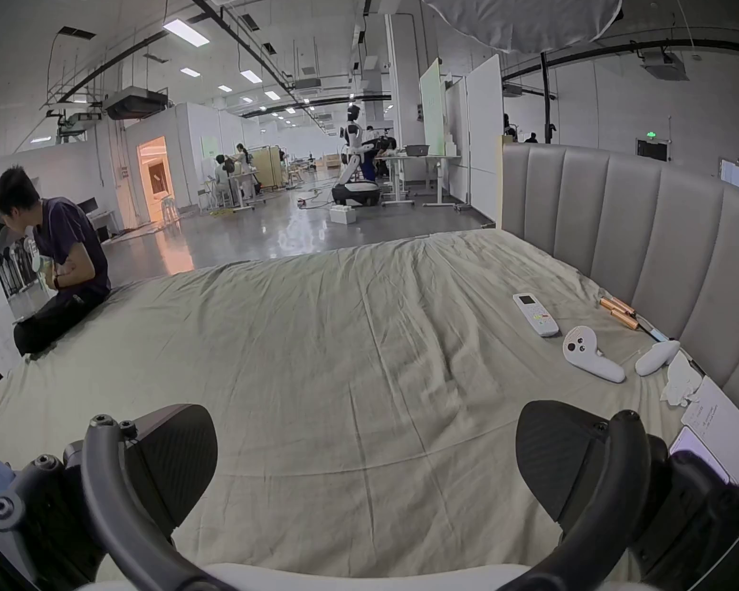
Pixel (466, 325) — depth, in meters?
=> about 0.51 m
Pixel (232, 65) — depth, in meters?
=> about 4.60 m
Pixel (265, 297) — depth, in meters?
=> about 0.68 m
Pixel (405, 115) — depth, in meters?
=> about 4.74 m
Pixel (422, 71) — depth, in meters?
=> about 4.32 m
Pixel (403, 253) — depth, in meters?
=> about 0.86 m
